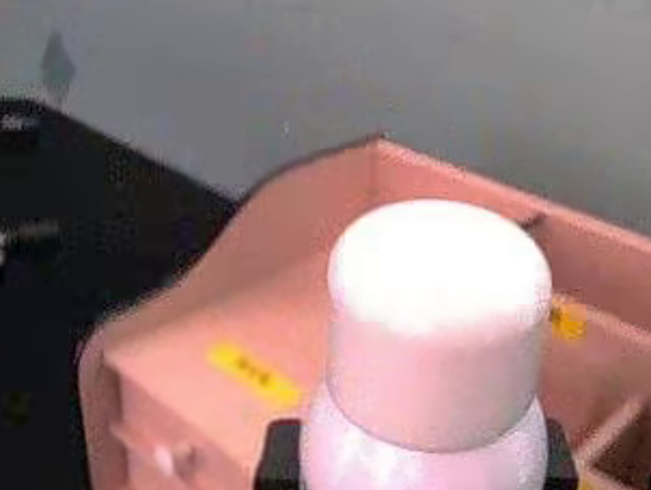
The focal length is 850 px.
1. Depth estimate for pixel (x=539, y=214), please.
0.392 metres
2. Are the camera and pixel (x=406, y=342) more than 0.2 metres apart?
Nope
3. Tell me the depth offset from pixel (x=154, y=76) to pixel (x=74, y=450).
-0.307 metres
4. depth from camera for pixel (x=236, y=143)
0.695 metres
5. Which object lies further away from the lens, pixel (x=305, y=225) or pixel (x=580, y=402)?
Pixel (x=305, y=225)
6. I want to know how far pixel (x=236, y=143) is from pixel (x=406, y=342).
0.595 metres
